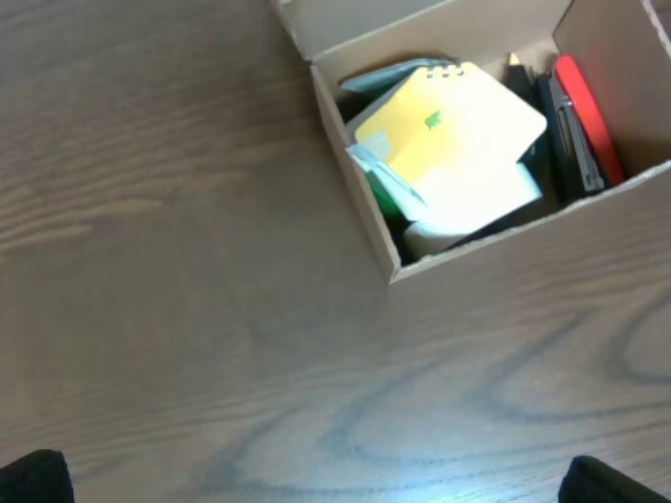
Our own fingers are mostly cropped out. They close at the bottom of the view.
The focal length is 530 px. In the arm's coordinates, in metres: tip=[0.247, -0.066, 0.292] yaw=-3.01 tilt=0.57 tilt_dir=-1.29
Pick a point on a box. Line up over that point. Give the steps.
Box: pixel (356, 35)
Where the gripper would land: (344, 383)
Error right in the picture ~ 0.009 m
Error up in the picture ~ 0.211 m
Picture right, in the arm's axes = (cos(yaw), sin(yaw)) = (cos(-3.01), sin(-3.01)) = (-0.991, -0.131)
Picture up, in the arm's axes = (-sin(yaw), cos(yaw)) = (0.131, -0.991)
Move = error right * picture right + error up * picture up = 0.009 * (-0.991, -0.131) + 0.211 * (0.131, -0.991) = (0.019, -0.210) m
Target = tip + move = (0.247, -0.066) + (0.019, -0.210) = (0.266, -0.276) m
Distance to move = sqrt(0.019**2 + (-0.210)**2) = 0.211 m
Lined up before moving (within 0.02 m)? 0.211 >= 0.02, so no
